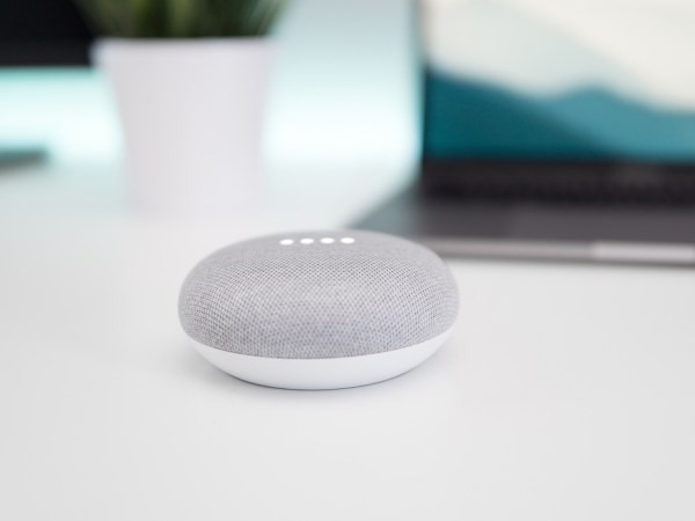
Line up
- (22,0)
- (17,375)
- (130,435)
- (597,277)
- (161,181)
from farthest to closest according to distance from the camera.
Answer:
(22,0) > (161,181) > (597,277) > (17,375) > (130,435)

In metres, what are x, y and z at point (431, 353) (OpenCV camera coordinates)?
(0.04, 0.04, 0.37)

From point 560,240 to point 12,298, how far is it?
34 centimetres

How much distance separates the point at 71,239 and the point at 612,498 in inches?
19.7

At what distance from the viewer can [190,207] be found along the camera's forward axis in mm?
722

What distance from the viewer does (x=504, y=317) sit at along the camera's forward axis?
0.45 meters

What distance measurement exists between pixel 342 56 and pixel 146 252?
48 centimetres

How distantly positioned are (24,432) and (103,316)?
0.14 metres

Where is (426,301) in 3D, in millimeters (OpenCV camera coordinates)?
(33, 17, 357)

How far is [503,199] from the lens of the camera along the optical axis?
2.30ft

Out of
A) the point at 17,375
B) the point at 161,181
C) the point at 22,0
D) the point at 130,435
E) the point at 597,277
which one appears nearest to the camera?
the point at 130,435

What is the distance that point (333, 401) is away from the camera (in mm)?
347

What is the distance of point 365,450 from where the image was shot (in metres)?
0.30

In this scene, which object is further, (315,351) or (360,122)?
(360,122)

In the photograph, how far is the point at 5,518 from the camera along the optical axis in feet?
0.87

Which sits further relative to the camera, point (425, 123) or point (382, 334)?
point (425, 123)

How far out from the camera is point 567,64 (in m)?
0.74

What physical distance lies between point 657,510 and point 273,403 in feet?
0.50

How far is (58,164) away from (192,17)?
0.41 meters

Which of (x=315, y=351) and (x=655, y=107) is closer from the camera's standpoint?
(x=315, y=351)

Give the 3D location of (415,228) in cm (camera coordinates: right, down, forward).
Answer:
(5, -2, 59)

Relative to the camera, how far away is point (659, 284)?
1.63ft

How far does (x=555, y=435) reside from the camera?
312mm
